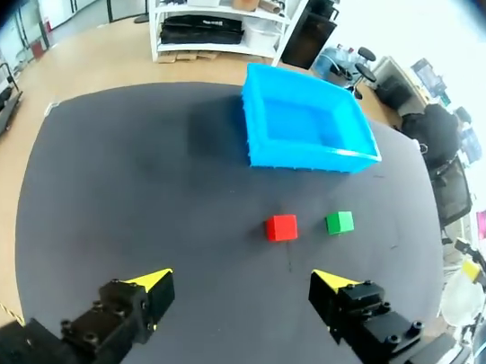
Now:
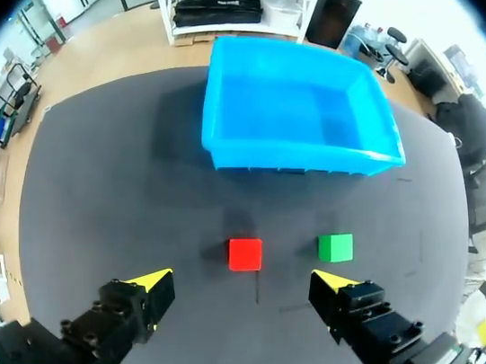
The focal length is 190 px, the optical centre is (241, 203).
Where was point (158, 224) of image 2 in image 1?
[203, 211]
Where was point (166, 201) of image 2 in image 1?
[209, 192]
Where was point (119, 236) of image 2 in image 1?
[161, 225]
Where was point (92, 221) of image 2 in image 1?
[128, 212]
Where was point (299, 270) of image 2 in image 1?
[315, 244]
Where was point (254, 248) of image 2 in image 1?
[291, 221]
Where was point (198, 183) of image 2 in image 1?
[236, 177]
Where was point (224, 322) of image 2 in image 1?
[266, 292]
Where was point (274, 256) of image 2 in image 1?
[298, 232]
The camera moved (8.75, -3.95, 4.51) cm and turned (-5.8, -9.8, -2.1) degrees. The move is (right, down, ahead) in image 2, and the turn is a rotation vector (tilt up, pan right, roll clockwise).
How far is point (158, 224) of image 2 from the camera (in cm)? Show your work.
Same point in image 1: (203, 211)
Lens distortion: too large to triangulate
Estimated depth ≈ 20.1 cm
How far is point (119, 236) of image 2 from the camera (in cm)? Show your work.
Same point in image 1: (161, 225)
Lens distortion: too large to triangulate
Estimated depth ≈ 19.4 cm
